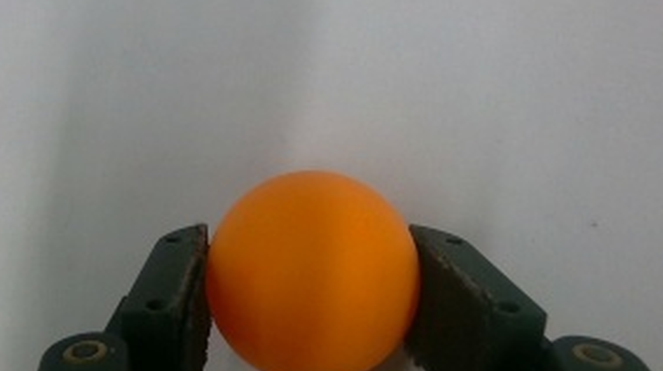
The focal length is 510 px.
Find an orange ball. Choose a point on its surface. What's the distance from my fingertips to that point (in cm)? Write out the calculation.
Where the fingertips would meet: pixel (309, 262), depth ≈ 11.2 cm
Orange ball: pixel (313, 260), depth ≈ 7.1 cm
Ahead = object depth - fingertip depth = 7.1 - 11.2 = -4.1 cm
Right of the fingertips ≈ -0.3 cm
Down from the fingertips ≈ -0.3 cm
Total distance = √(ahead² + right² + down²) = √((-4.1)² + (-0.3)² + (-0.3)²) = 4.1 cm
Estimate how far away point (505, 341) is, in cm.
6.2
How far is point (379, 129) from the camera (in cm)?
11.1
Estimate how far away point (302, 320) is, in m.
0.071
